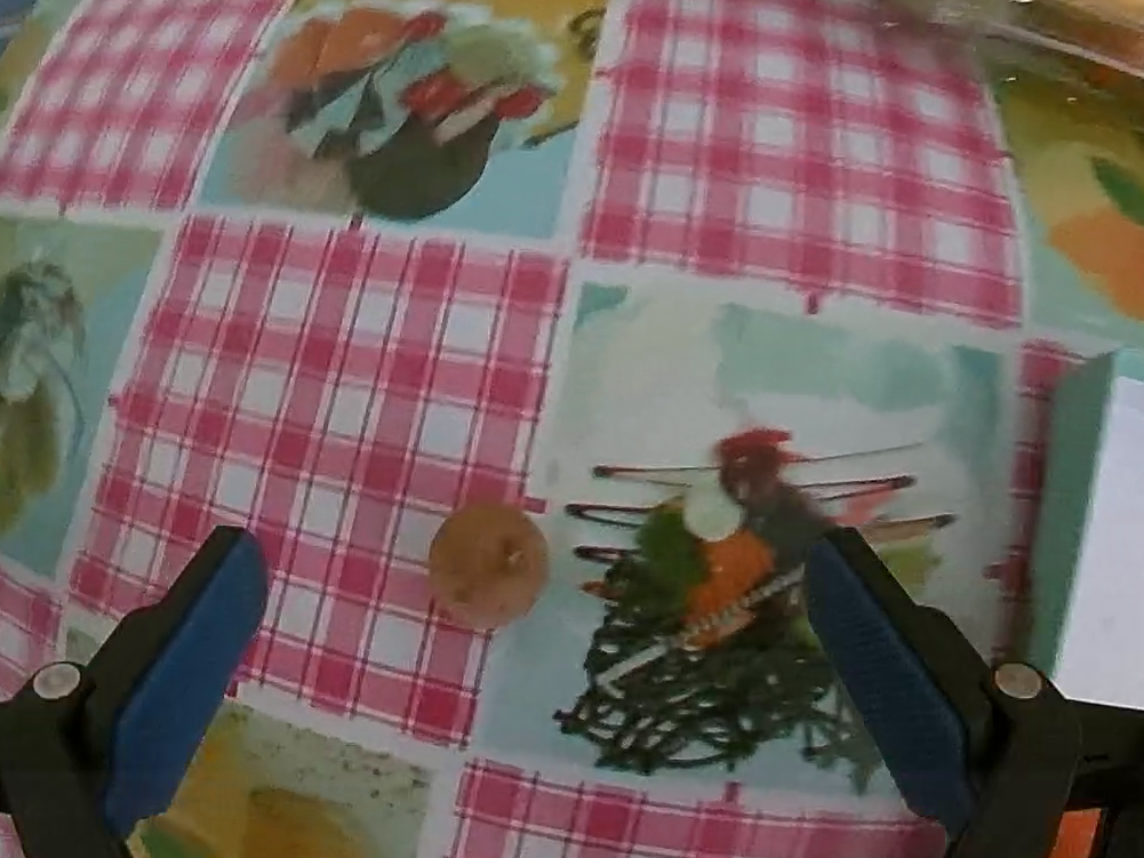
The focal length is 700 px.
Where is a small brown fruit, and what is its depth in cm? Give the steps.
Position in the image: (487, 561)
Endpoints: (451, 619), (523, 511)
Size in pixels = sqrt((523 - 451)^2 + (619 - 511)^2) = 130 px
Real size ≈ 2.8 cm
Distance = focal length * real size / size in pixels = 700 * 2.8 / 130 = 15.1 cm
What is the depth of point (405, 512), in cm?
16.7
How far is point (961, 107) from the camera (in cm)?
18.7
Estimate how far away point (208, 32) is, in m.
0.234
